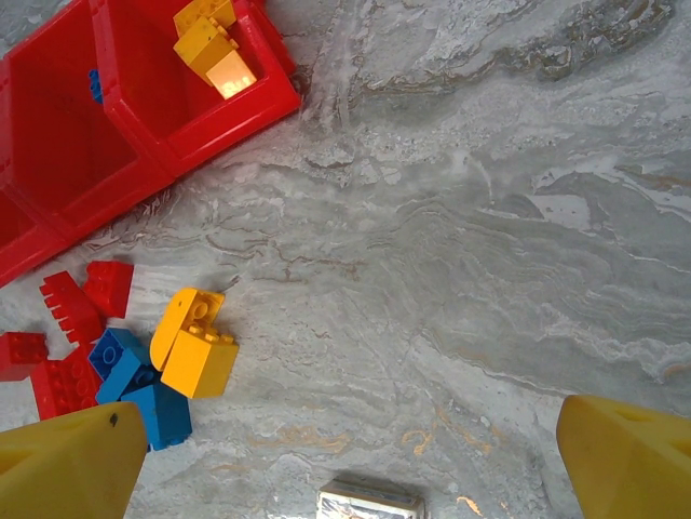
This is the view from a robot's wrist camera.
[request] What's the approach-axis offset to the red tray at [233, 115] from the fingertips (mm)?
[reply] about 254 mm
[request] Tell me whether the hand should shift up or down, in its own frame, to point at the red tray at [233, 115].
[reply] up
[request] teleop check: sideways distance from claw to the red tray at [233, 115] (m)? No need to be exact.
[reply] 0.08 m left
